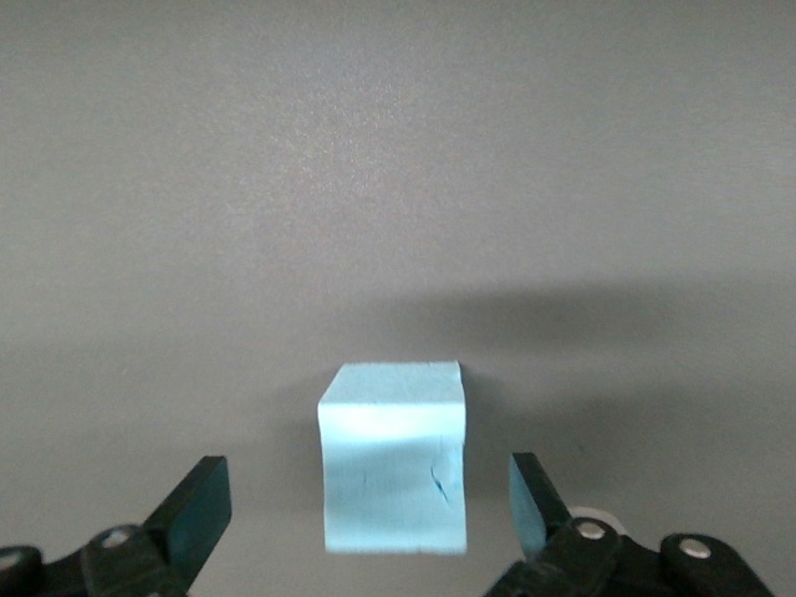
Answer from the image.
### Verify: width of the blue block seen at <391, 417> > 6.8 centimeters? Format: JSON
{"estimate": false}

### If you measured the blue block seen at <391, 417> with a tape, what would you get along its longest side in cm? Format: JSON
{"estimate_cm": 8.0}

